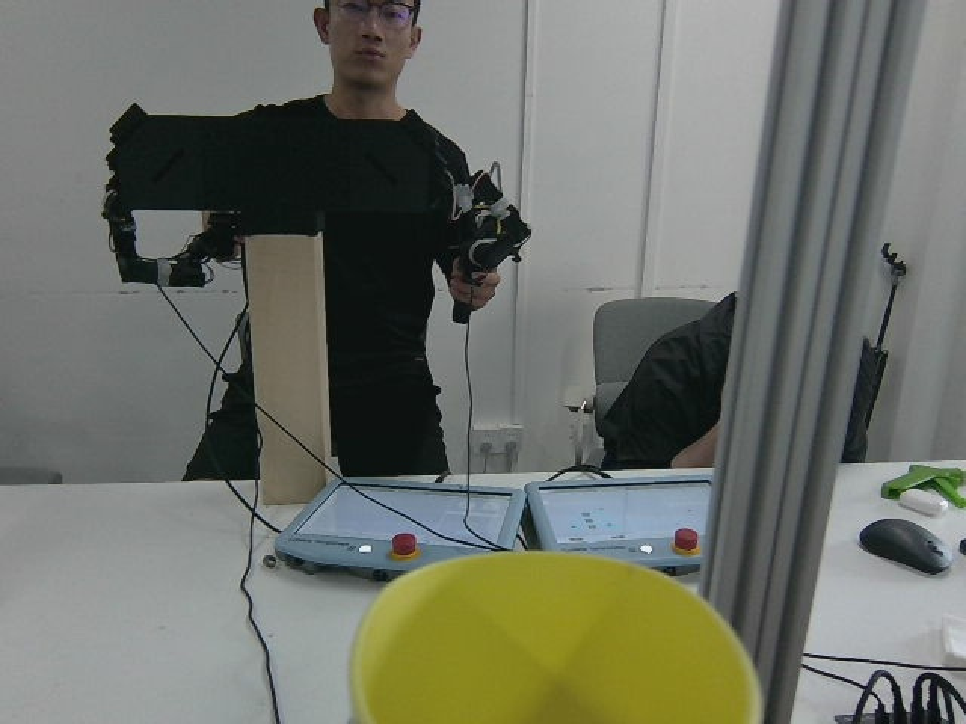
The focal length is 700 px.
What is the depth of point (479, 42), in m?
2.073
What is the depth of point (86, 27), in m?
1.944
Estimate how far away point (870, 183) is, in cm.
35.6
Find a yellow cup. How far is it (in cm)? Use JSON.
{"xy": [532, 637], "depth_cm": 16.0}
